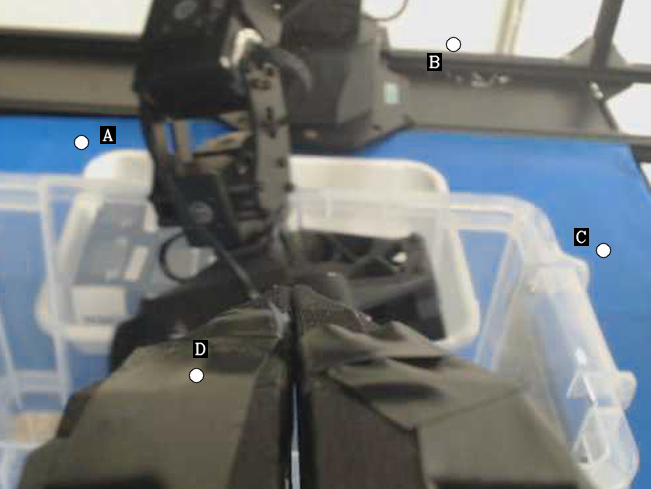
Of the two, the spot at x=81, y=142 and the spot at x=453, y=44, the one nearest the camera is the spot at x=81, y=142.
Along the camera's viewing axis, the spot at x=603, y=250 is 67 cm out.
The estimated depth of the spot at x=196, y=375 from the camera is 7 cm.
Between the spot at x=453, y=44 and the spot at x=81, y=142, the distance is 56 cm.
